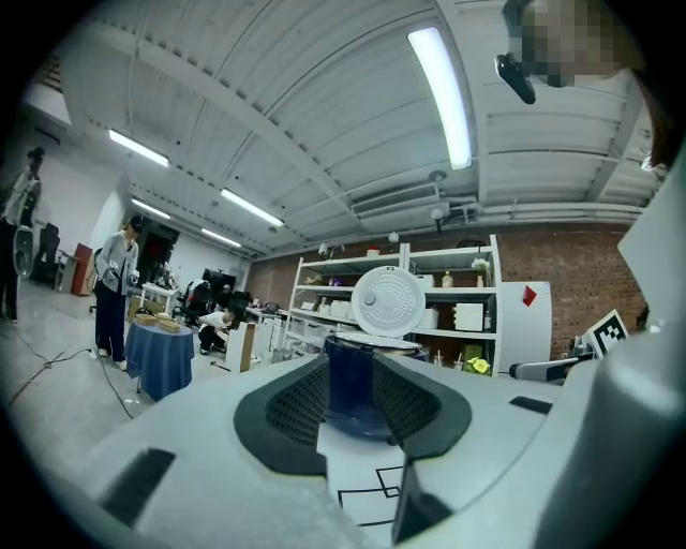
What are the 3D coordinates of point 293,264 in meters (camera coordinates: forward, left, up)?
(4.148, 1.468, 0.269)

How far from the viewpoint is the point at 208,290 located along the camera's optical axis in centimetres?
329.5

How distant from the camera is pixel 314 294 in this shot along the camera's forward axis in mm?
3243

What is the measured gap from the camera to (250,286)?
528.7 centimetres

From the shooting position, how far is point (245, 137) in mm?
1468

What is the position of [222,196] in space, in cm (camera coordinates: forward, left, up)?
(262.9, 257.4, 158.8)

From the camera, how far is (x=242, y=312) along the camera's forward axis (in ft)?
11.434

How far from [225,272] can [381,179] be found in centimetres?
584.1

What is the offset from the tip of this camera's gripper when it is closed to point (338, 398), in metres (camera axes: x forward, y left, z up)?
(0.161, 0.029, -0.189)

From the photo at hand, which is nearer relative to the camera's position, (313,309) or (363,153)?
(363,153)

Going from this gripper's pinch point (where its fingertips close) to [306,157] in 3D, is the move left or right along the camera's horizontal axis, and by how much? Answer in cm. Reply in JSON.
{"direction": "left", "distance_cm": 54.4}

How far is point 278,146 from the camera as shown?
1459 mm

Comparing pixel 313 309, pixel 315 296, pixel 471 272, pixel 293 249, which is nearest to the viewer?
pixel 471 272

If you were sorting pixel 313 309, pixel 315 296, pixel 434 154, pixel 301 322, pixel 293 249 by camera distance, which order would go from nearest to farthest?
pixel 434 154
pixel 301 322
pixel 313 309
pixel 315 296
pixel 293 249

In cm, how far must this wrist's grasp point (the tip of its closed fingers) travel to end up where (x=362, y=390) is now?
22.2

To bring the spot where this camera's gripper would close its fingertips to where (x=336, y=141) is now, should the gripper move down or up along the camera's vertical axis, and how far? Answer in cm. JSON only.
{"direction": "up", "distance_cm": 157.8}

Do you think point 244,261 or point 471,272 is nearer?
point 471,272

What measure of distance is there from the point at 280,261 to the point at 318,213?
7.379ft

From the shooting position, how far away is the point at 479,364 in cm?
50.1

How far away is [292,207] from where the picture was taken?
9.584ft

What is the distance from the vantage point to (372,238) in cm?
288.3

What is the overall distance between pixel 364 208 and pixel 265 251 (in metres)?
3.997

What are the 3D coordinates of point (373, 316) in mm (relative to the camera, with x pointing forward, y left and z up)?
(573, -90, -154)

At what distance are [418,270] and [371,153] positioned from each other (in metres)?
1.661

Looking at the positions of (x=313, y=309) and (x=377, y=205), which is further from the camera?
(x=313, y=309)

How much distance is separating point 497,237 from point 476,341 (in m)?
1.465

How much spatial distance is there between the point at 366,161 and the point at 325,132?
597mm
